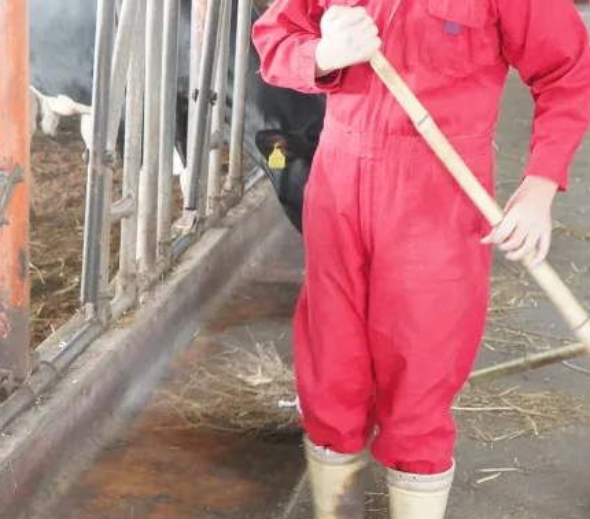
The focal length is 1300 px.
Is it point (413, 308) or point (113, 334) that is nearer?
point (413, 308)

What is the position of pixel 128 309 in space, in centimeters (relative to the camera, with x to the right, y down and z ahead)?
(-55, 16, 426)

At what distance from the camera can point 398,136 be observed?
2525 mm

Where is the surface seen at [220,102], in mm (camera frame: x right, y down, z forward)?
(-280, -585, 4918)

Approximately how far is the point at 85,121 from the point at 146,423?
220 cm

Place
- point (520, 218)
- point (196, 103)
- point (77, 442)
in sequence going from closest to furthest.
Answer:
point (520, 218) < point (77, 442) < point (196, 103)

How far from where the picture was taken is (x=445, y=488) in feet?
9.10

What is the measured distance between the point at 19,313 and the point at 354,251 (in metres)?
1.14

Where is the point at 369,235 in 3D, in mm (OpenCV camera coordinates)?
(149, -47, 2609)

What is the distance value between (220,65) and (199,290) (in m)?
0.83

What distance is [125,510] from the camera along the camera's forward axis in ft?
11.5

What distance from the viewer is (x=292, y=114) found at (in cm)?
500

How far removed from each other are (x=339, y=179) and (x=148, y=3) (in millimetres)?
1555

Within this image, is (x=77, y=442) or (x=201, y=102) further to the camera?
(x=201, y=102)

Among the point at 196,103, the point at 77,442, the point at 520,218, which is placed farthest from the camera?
the point at 196,103

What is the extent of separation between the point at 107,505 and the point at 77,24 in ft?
10.1

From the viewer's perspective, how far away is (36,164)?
6.54 m

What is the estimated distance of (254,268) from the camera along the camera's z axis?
5.41 meters

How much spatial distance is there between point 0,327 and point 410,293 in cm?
127

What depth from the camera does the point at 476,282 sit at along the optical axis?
265 cm

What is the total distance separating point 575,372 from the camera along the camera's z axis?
168 inches

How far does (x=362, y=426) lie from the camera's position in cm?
284
